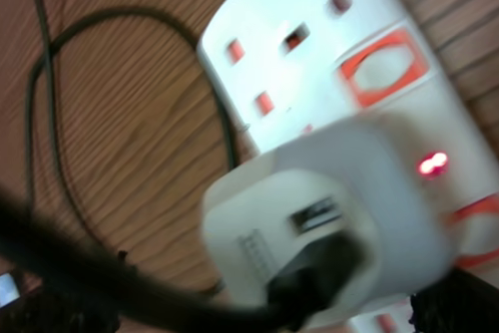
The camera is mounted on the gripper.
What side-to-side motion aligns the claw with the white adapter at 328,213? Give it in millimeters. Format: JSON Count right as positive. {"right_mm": 12}
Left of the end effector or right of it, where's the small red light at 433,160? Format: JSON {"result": "right"}
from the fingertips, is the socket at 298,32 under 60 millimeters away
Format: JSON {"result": false}
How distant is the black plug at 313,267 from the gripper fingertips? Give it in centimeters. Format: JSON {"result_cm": 3.9}
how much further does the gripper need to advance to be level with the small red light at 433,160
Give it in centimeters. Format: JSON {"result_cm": 1.2}
